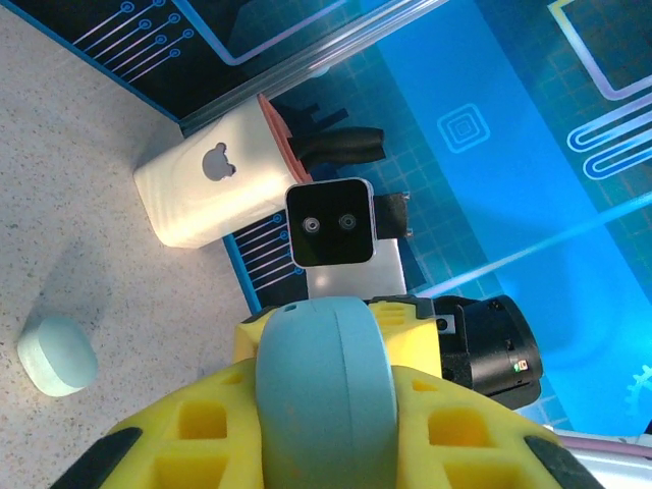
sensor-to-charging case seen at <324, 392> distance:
67 mm.
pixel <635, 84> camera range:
658 mm.
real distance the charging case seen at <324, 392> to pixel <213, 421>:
22 mm.
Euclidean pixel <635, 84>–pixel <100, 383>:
871 mm.
